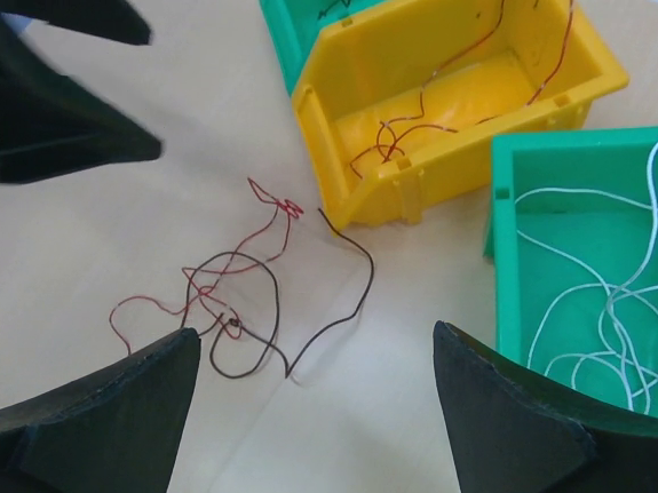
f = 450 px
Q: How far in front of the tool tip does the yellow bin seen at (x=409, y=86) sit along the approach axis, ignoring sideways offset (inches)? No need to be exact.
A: 10
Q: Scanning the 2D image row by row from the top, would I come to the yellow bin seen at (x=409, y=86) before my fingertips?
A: yes
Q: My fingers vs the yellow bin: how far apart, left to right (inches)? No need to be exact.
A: right 3
